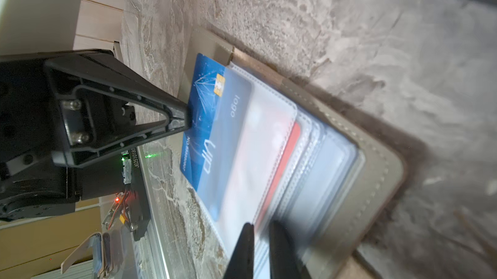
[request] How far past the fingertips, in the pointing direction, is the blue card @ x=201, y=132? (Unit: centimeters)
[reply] About 5 centimeters, forward only.
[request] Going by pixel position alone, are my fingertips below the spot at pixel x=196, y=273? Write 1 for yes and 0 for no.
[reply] 0.
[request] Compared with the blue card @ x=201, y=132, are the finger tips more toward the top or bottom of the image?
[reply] The finger tips are closer to the bottom edge than the blue card @ x=201, y=132.
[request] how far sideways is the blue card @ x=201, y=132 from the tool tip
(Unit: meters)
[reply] Best guess: 0.04 meters to the left.
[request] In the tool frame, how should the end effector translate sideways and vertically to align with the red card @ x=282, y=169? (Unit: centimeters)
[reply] It's 1 centimeter to the right and 3 centimeters up.
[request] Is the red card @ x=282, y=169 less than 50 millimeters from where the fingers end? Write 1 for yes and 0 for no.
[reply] 1
